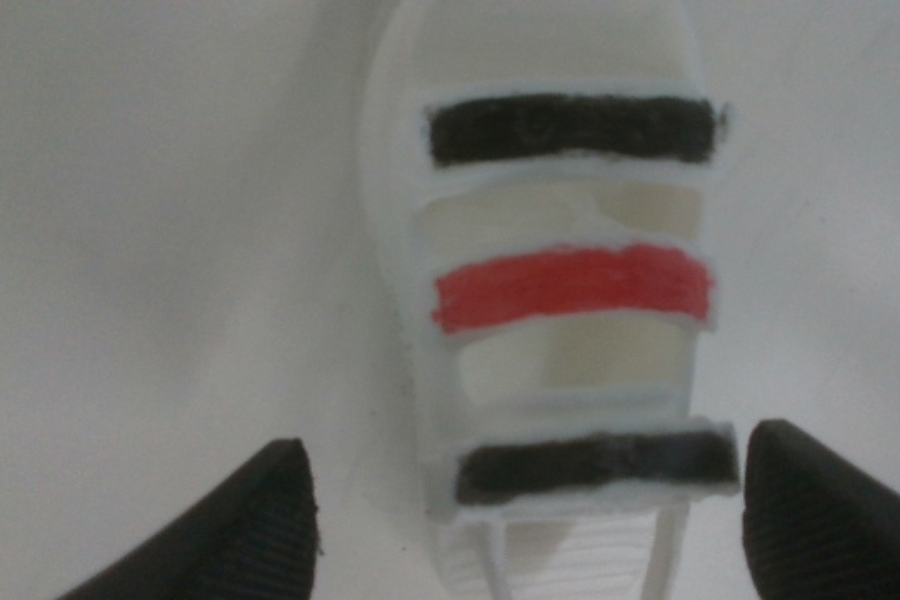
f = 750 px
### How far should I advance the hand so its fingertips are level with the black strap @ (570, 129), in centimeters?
0.6 centimeters

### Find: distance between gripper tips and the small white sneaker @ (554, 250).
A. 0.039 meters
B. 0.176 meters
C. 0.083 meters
A. 0.039 meters

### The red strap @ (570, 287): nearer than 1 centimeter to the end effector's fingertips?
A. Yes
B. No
B. No

